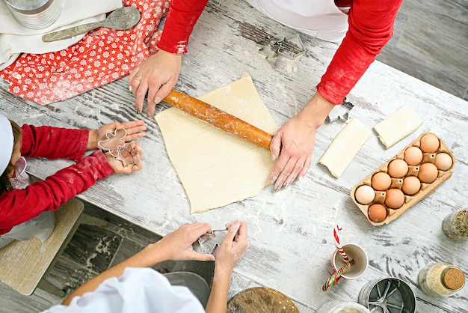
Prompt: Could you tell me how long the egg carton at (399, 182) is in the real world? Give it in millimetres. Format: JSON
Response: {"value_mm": 243}

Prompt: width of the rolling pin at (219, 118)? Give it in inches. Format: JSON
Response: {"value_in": 1.6}

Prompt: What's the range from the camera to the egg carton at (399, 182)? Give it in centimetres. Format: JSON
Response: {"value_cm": 132.2}

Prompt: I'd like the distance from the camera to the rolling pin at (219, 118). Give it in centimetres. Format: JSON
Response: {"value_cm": 134.2}

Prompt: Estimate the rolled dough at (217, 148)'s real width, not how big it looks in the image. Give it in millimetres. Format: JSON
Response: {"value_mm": 267}

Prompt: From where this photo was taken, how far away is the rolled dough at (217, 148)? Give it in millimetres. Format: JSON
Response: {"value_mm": 1365}

